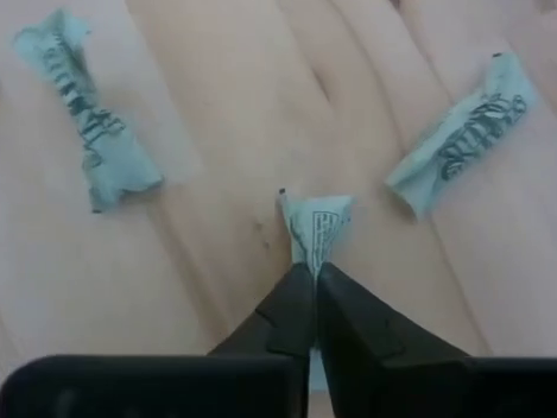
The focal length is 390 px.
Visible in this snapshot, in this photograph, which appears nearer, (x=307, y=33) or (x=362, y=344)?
(x=362, y=344)

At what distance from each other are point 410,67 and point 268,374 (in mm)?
117

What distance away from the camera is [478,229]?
0.390ft

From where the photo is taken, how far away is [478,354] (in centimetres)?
11.3

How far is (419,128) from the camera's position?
0.122m

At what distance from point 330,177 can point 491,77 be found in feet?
0.192

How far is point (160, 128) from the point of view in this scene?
118 mm

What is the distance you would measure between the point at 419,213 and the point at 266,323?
0.215ft

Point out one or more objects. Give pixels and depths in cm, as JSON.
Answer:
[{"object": "sachet", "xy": [309, 252], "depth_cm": 11.0}]

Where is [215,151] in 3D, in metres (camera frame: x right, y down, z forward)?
(-0.019, -0.018, 0.118)

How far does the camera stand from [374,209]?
0.118 m

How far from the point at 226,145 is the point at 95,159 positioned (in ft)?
0.121

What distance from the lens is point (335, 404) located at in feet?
0.272

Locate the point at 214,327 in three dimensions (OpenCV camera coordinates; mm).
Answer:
(-18, 34, 111)

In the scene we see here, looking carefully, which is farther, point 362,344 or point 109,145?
point 109,145

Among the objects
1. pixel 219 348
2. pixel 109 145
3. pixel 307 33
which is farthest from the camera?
pixel 307 33

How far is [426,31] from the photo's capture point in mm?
127

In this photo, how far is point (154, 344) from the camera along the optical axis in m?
0.109
